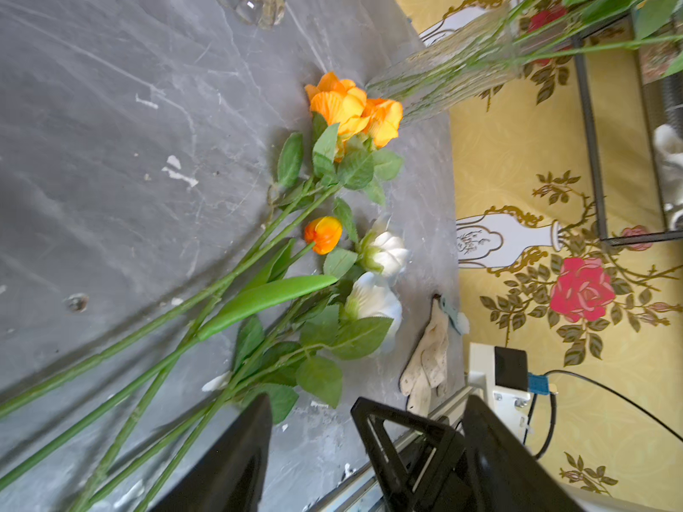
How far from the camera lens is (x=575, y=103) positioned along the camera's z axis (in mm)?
591

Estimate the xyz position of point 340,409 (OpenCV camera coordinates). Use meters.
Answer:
(0.000, 0.160, 0.324)

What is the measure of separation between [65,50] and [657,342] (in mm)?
840

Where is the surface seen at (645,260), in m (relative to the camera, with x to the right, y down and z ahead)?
(0.577, 0.007, 0.499)

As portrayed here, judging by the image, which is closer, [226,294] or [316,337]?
[226,294]

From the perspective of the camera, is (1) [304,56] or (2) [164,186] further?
(1) [304,56]

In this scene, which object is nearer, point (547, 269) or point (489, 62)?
point (489, 62)

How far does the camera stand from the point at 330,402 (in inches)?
9.72

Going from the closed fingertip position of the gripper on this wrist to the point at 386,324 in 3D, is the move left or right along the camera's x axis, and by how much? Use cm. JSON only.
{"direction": "right", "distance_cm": 3.7}

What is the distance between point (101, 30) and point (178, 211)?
0.113 meters

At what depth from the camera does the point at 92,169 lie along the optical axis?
184mm

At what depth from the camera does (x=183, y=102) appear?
22.5 cm

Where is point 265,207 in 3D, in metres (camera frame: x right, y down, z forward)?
(-0.070, -0.044, 0.275)

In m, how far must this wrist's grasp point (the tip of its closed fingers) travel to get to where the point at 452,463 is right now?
0.127

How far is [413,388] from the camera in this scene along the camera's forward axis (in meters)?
0.437

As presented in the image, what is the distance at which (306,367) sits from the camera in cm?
25.5

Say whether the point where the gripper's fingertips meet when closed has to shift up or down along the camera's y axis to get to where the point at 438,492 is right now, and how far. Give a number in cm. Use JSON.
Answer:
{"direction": "down", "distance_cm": 8.7}

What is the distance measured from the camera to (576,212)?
0.575 metres

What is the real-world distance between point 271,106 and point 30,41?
0.522 feet

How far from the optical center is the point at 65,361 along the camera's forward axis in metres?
0.170

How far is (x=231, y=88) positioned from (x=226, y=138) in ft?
0.145

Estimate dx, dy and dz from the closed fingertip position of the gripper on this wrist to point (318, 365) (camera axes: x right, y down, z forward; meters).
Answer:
(-0.026, 0.040, 0.154)

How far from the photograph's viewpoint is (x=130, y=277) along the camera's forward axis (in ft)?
0.636

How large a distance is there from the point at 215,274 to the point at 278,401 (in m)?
0.110

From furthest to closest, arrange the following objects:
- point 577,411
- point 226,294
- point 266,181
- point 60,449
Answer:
point 577,411
point 266,181
point 226,294
point 60,449

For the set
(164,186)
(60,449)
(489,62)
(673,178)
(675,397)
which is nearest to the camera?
(60,449)

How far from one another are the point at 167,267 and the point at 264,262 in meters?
0.076
